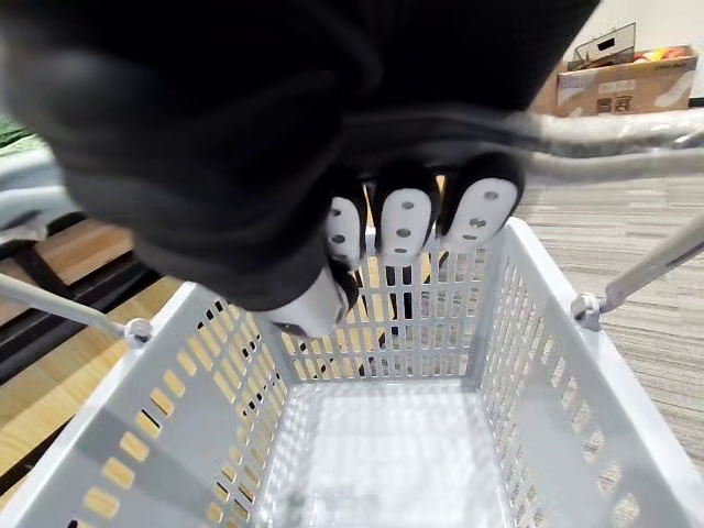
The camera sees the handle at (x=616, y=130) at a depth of 7 cm.
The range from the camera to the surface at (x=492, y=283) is 28 cm.
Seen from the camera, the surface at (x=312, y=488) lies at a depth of 31 cm.
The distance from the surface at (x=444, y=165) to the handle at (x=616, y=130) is 3 cm.
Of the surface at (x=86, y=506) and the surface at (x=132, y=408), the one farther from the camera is the surface at (x=132, y=408).
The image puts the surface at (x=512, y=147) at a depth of 7 cm.
